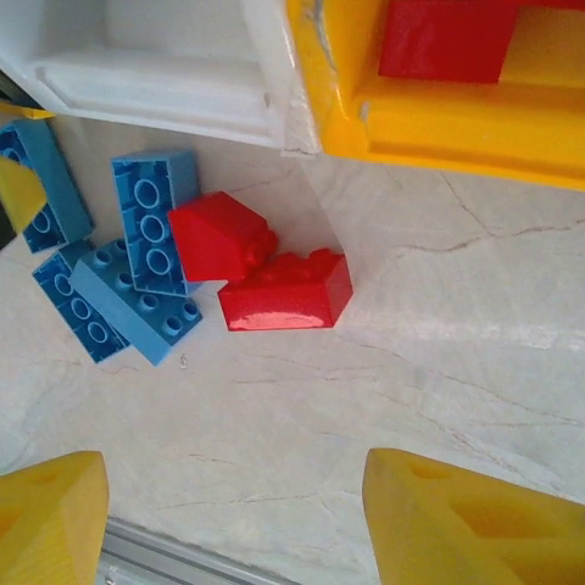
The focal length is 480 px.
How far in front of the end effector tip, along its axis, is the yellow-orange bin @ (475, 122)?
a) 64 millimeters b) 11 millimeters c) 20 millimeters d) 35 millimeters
a)

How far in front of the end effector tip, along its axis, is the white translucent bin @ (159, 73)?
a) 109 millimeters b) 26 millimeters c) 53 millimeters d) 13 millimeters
a)

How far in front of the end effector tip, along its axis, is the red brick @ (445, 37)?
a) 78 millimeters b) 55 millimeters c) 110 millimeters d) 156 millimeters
a)

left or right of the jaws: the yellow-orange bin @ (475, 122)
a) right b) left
a)

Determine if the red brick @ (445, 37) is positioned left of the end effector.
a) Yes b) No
b)

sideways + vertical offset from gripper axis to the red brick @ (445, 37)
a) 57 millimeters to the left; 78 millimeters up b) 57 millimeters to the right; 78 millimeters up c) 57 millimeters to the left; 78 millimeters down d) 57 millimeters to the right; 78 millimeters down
b)

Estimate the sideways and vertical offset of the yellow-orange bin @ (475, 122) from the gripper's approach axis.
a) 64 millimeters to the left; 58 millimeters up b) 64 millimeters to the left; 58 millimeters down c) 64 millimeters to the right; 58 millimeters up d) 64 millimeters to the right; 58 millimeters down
c)

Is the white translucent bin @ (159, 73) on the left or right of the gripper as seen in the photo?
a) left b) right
a)

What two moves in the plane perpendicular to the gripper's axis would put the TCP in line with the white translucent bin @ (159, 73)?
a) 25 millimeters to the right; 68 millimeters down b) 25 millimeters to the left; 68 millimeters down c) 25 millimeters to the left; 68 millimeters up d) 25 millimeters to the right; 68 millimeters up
c)

